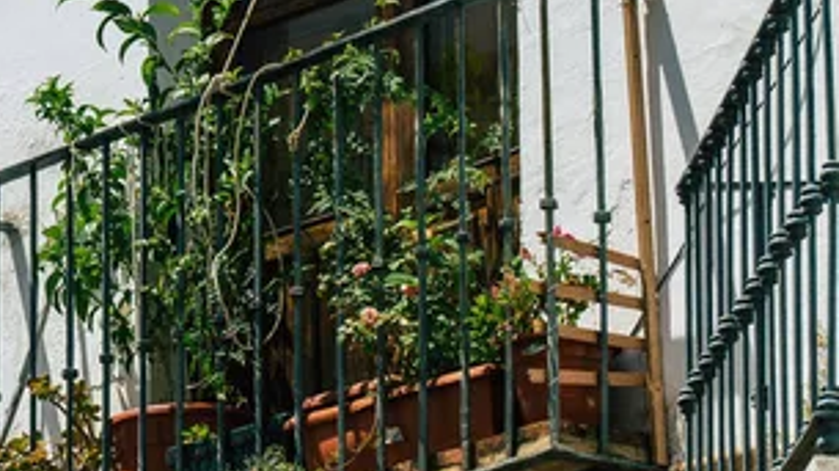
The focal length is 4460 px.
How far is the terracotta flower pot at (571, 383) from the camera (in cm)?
816.1
